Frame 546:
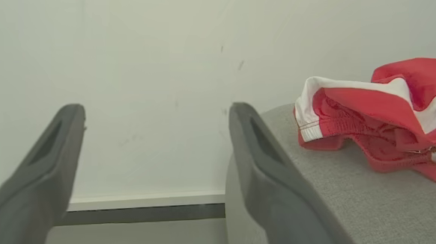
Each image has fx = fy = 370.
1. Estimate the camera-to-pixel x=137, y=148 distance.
70.7 cm
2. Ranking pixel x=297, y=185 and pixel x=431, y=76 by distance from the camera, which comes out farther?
pixel x=431, y=76
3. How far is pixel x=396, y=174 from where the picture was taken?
36.7 cm
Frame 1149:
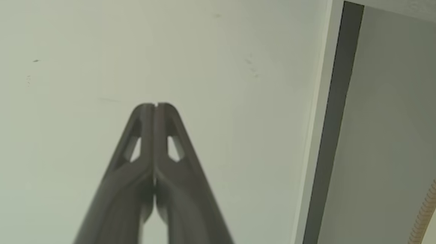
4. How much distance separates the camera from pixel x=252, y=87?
70.2 cm
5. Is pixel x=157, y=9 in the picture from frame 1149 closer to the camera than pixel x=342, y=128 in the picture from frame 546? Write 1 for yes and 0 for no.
0
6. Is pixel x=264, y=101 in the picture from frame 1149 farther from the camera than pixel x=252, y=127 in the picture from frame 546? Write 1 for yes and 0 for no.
1
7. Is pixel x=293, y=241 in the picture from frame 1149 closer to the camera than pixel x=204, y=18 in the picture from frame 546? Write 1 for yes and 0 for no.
0
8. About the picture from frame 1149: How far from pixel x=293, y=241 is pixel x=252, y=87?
43.2 cm
